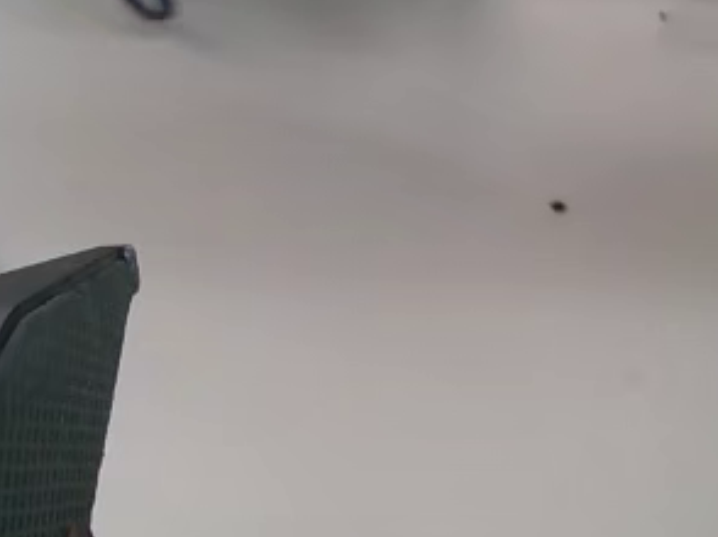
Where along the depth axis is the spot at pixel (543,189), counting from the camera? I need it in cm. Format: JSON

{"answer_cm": 36.0}

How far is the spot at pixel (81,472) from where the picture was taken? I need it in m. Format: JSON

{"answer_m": 0.086}

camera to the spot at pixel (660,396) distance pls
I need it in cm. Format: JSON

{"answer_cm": 30.1}

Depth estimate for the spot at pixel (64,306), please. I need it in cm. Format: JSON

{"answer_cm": 8.4}

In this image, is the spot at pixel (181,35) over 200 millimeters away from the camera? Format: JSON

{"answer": true}

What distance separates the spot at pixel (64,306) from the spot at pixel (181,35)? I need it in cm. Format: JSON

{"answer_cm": 34.3}

